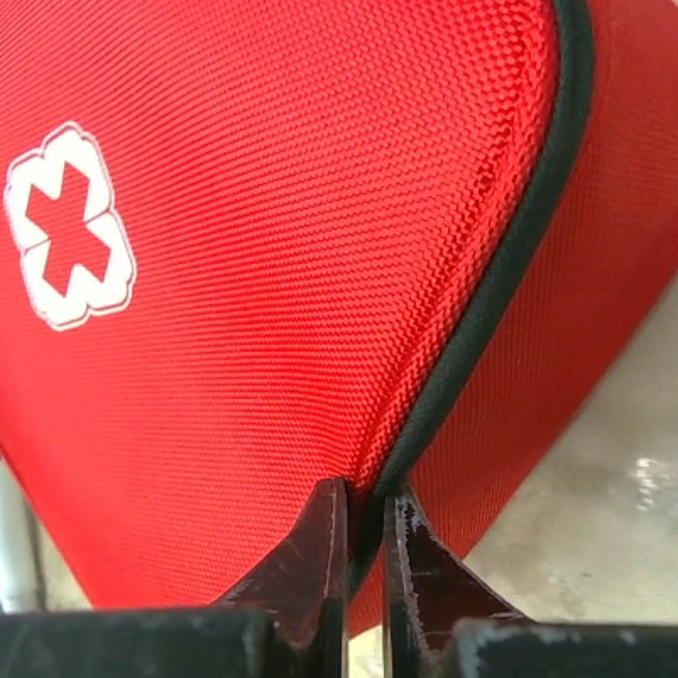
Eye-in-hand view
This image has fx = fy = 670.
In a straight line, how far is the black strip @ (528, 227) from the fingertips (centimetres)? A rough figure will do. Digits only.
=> 7
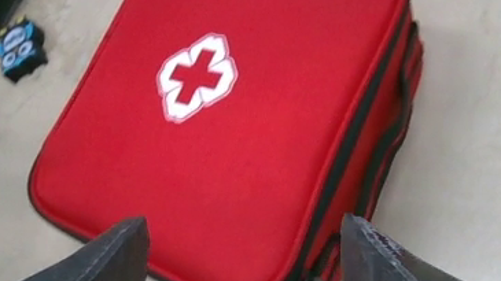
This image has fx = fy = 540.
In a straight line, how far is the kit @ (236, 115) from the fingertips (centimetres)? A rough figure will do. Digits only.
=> 19
